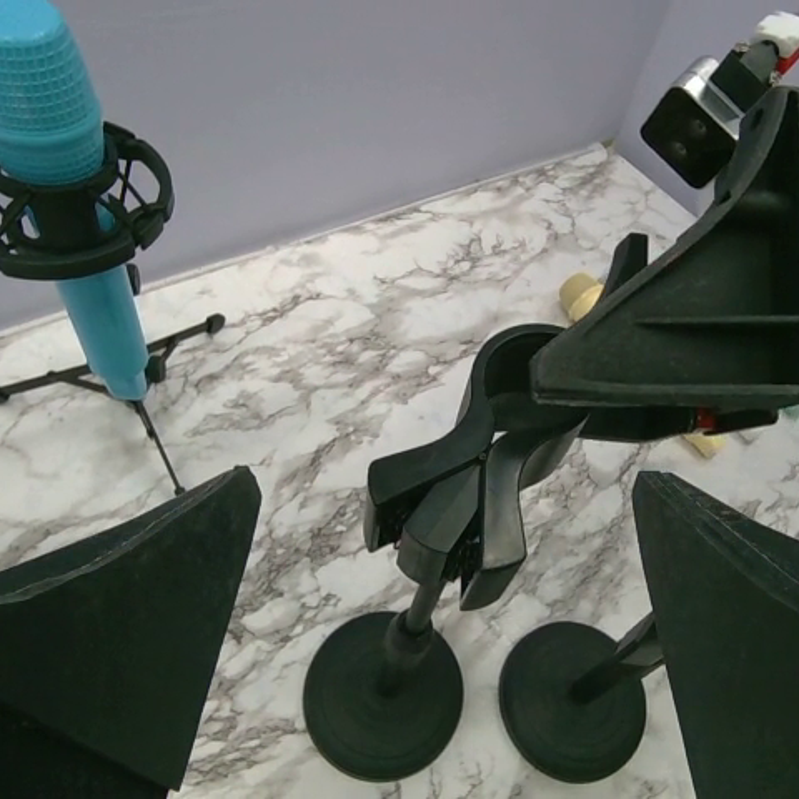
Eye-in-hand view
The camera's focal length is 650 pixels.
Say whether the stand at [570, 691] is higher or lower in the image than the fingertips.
lower
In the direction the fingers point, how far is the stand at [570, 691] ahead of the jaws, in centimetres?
6.0 centimetres
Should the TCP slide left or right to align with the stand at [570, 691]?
right
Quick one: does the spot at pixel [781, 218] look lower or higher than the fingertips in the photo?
higher
